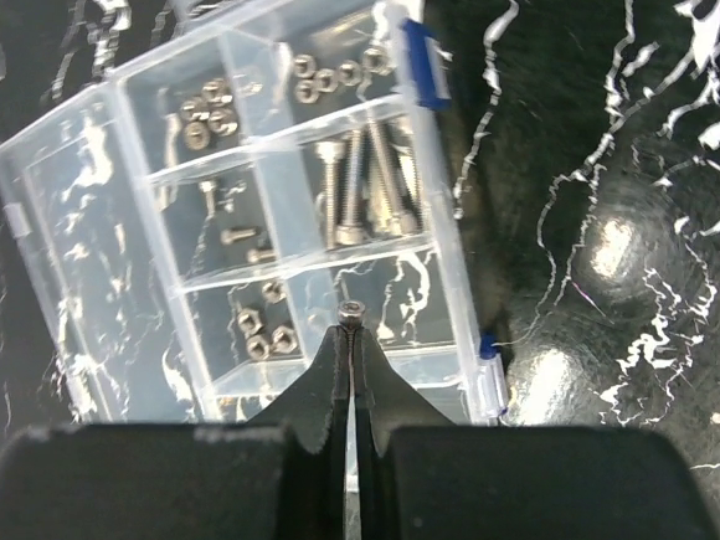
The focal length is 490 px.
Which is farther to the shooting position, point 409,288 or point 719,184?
point 409,288

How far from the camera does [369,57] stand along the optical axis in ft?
0.656

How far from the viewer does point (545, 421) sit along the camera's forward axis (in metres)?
0.208

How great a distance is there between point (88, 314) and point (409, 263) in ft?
0.714

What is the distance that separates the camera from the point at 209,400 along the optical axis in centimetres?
23.3

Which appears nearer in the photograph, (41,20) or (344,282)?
(344,282)

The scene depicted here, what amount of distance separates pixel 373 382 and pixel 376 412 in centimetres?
1.6

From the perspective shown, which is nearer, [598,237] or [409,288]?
[598,237]

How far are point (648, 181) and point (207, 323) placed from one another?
0.219 m

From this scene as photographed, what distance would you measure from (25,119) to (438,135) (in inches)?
9.98

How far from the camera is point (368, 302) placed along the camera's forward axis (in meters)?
0.227

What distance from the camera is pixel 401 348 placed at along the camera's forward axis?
225 mm

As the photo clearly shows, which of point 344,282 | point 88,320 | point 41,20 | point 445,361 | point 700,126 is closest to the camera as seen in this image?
point 700,126

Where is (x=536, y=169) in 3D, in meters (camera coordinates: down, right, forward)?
(-0.038, 0.068, 0.186)

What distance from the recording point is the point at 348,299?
0.231 metres

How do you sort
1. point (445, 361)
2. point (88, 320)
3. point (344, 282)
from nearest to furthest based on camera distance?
point (445, 361) → point (344, 282) → point (88, 320)

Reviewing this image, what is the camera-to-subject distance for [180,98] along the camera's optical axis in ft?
0.785

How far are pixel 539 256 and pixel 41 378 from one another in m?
0.346

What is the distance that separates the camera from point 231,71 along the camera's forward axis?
0.605 feet

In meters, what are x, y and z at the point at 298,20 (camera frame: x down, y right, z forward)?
(-0.100, -0.025, 0.194)

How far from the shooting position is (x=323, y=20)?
200mm

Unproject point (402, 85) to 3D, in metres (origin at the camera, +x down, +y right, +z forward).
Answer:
(-0.061, 0.014, 0.160)

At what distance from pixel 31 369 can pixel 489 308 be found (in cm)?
32.9
